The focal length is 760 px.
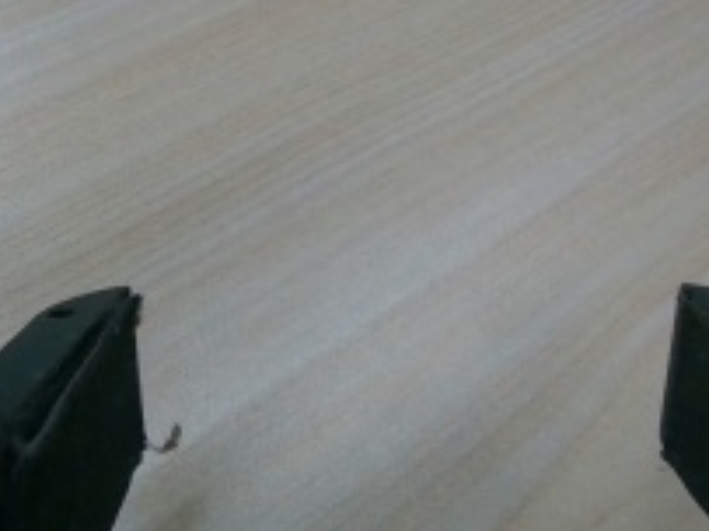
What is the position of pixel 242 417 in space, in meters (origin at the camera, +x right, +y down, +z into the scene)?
(-0.018, 0.025, 0.124)

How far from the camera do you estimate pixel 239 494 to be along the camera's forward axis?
0.118 meters

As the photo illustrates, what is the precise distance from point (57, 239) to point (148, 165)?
0.075 feet

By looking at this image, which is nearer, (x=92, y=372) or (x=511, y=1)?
(x=92, y=372)

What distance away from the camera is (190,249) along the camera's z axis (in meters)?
0.140

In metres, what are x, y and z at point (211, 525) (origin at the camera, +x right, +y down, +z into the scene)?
(-0.022, 0.040, 0.115)

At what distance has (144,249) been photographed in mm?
139

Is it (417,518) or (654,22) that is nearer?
(417,518)

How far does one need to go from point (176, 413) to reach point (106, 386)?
1.61 inches

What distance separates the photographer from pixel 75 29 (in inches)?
6.52

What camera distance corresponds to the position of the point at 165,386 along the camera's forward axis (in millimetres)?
125

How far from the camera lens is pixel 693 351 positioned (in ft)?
0.297

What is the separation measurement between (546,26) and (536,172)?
0.046 metres

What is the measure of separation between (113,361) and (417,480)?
5.7cm

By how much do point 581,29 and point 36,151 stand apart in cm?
12.7

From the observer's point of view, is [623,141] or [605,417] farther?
[623,141]

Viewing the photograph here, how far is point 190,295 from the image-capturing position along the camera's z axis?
135 millimetres

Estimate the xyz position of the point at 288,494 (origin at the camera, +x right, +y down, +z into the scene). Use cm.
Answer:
(-1.0, 3.6, 11.8)

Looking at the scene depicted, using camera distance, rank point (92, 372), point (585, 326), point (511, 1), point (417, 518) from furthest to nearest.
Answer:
point (511, 1) → point (585, 326) → point (417, 518) → point (92, 372)

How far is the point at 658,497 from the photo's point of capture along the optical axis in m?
0.124

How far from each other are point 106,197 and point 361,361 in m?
0.058

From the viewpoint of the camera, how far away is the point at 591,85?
173 millimetres

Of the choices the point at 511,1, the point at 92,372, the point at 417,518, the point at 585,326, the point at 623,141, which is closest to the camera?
the point at 92,372
